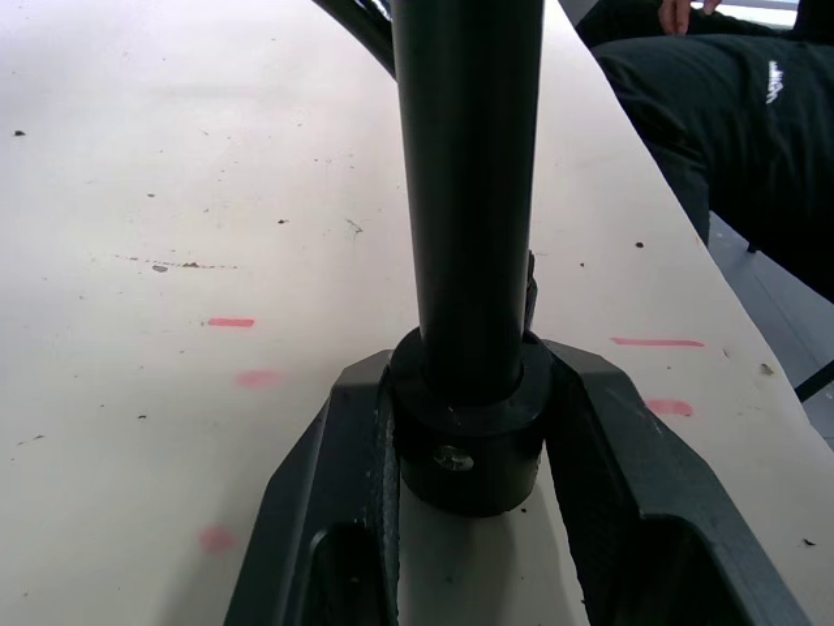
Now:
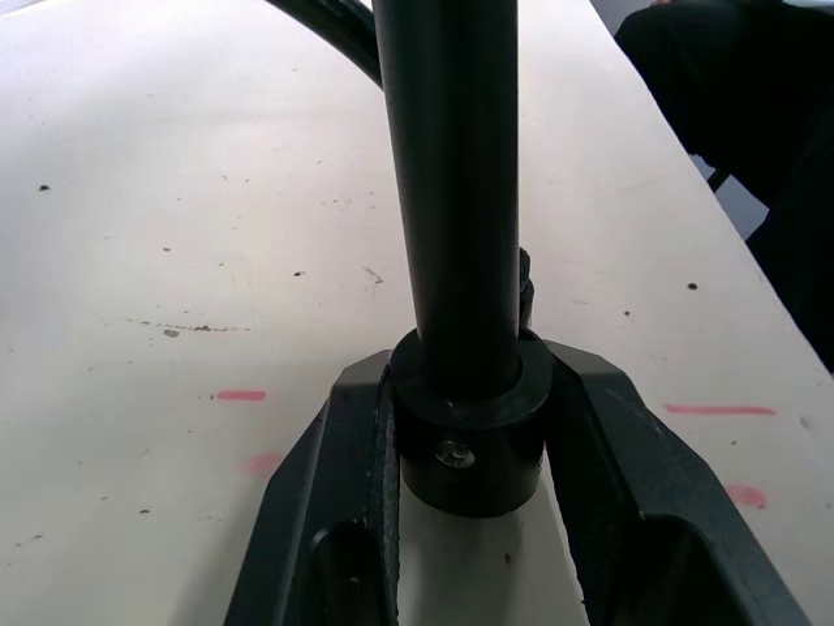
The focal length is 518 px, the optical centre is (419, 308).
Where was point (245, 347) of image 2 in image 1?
[233, 282]
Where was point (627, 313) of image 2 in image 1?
[582, 265]
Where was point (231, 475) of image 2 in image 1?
[224, 388]
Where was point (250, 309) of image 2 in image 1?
[237, 250]
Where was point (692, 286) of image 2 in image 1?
[639, 244]
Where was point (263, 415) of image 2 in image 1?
[253, 339]
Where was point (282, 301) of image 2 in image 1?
[267, 244]
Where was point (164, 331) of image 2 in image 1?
[153, 267]
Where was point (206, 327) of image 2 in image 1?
[194, 264]
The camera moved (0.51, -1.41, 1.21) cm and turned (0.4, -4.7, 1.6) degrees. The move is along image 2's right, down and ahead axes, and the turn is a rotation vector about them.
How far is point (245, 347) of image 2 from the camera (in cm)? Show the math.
Same point in image 1: (233, 282)
Lens distortion: small
With the camera's turn undone = (233, 282) rotated by (-0.4, 4.7, -1.6) degrees = (279, 291)
Parallax in y = 291 - 347 = -56 px
Pixels from centre = 291 - 308 = -17 px
Depth = (focal length * move down - pixels from centre * move ahead) / parallax = (518 * (-1.41) - (-17) * 1.21) / (-56) = (-730.38 - (-20.57)) / (-56) = -709.81 / (-56) = 12.7 cm
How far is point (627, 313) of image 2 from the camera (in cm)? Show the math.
Same point in image 1: (582, 265)
Lens distortion: small
With the camera's turn undone = (582, 265) rotated by (-0.4, 4.7, -1.6) degrees = (629, 262)
Parallax in y = 262 - 313 = -51 px
Pixels from centre = 262 - 308 = -46 px
Depth = (focal length * move down - pixels from centre * move ahead) / parallax = (518 * (-1.41) - (-46) * 1.21) / (-51) = (-730.38 - (-55.66)) / (-51) = -674.72 / (-51) = 13.2 cm
